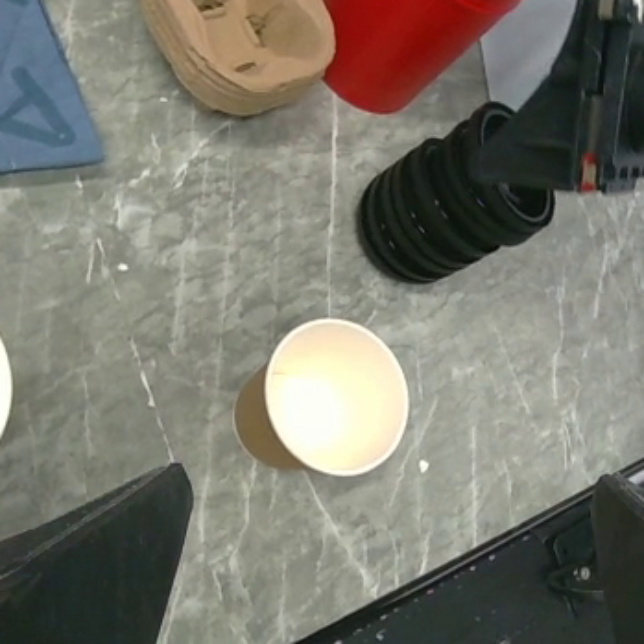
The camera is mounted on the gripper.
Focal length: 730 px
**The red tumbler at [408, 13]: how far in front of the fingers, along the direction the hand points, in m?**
About 0.412m.

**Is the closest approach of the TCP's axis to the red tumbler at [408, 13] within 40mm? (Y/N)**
N.

